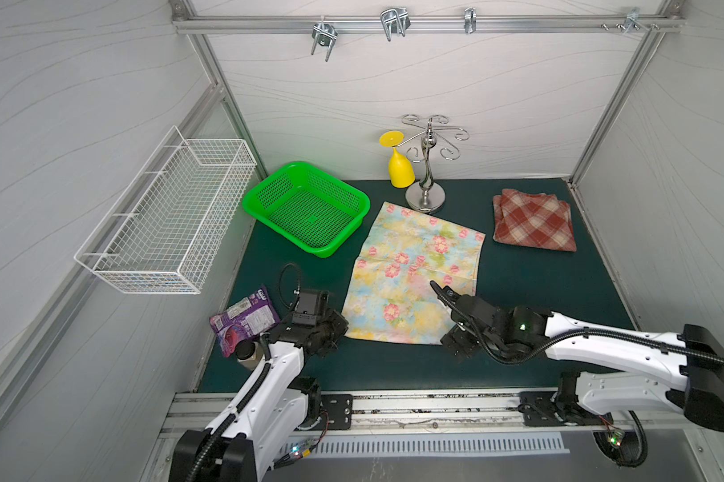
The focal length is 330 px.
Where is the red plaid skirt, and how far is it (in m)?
(538, 220), 1.089 m
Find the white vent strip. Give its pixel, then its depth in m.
(325, 445), 0.713 m
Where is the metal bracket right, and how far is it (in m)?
(632, 19), 0.785 m
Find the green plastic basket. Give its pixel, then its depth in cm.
(313, 207), 114.7 cm
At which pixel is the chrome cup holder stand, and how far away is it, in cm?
(427, 195), 116.9 cm
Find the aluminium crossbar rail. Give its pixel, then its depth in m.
(181, 22), 0.780 m
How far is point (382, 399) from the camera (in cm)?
78.1
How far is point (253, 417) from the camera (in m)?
0.449
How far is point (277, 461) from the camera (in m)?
0.678
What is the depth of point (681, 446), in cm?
72.6
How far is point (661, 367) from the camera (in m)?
0.440
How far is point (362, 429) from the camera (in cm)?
73.5
